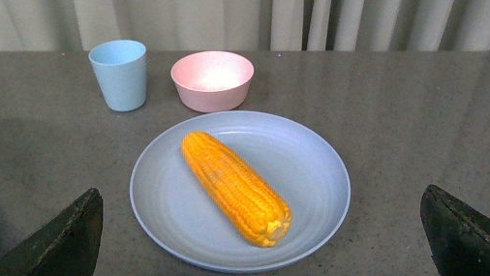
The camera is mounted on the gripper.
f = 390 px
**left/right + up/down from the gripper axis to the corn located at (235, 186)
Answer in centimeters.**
0.2 cm left, then 17.5 cm down

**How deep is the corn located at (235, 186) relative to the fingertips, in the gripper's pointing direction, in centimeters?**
20.5 cm

